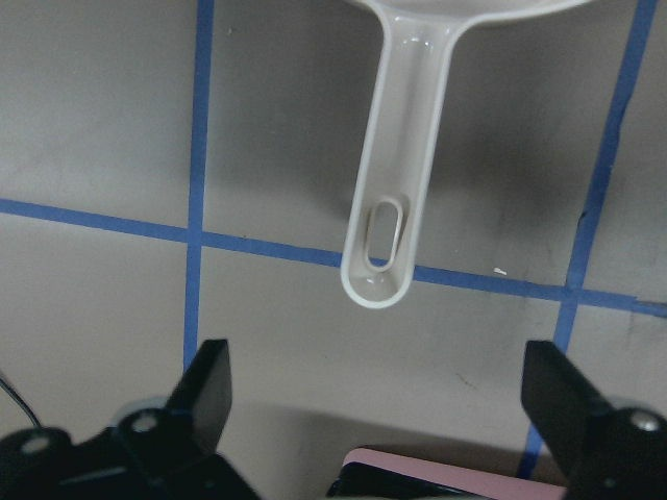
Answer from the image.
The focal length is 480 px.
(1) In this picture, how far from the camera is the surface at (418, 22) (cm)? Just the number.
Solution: 26.4
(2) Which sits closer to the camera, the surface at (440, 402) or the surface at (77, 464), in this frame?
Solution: surface at (77, 464)
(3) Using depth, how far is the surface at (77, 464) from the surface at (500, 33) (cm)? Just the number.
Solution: 27.9
